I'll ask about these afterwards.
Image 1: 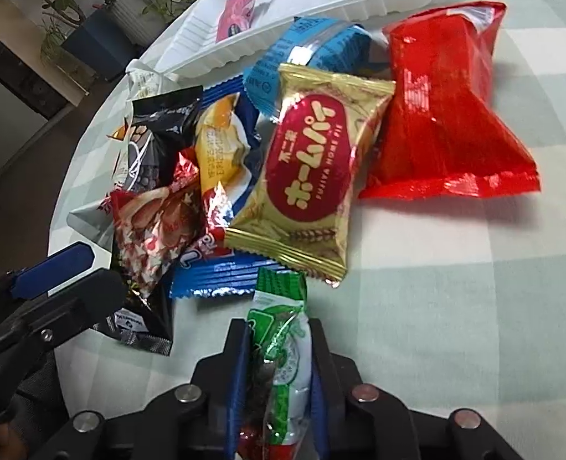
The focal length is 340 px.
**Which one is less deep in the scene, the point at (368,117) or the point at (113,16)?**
the point at (368,117)

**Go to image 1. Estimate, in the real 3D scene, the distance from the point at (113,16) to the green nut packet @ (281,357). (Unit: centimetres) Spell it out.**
two hundred fifty-nine centimetres

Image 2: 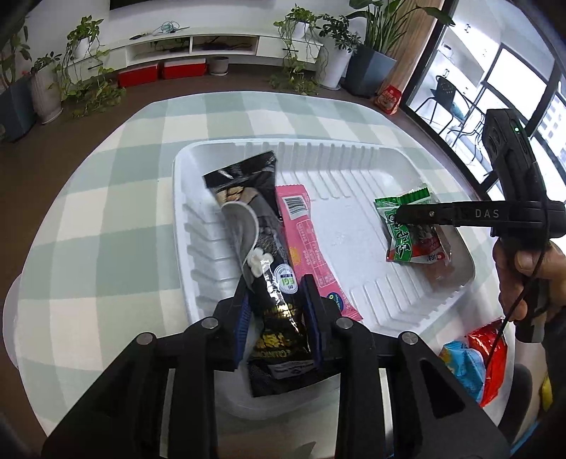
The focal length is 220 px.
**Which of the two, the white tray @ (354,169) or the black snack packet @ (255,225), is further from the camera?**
the white tray

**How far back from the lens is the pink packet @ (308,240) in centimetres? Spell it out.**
sixteen centimetres

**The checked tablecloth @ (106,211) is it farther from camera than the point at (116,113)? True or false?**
false

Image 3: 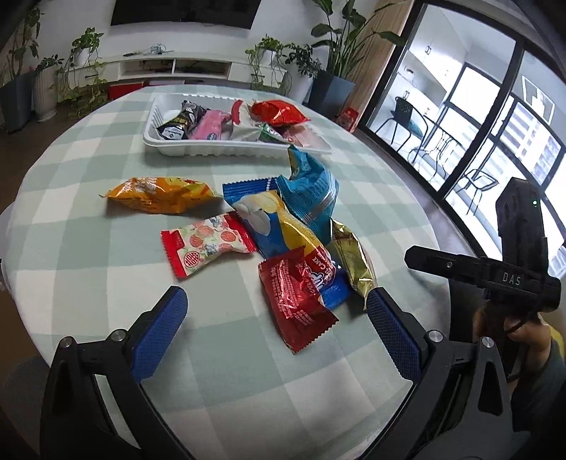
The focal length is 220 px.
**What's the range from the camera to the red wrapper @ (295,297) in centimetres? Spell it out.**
fifteen centimetres

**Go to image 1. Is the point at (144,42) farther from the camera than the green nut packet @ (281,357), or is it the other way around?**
the point at (144,42)

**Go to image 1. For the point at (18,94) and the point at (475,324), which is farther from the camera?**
the point at (18,94)

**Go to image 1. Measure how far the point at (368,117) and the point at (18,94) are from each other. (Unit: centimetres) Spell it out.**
three hundred seventy-six centimetres

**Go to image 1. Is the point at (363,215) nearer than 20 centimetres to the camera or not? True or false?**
true

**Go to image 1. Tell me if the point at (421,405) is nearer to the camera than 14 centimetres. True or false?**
true

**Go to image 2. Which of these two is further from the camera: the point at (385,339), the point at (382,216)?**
the point at (382,216)

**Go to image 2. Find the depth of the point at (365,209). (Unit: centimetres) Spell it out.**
twenty-two centimetres

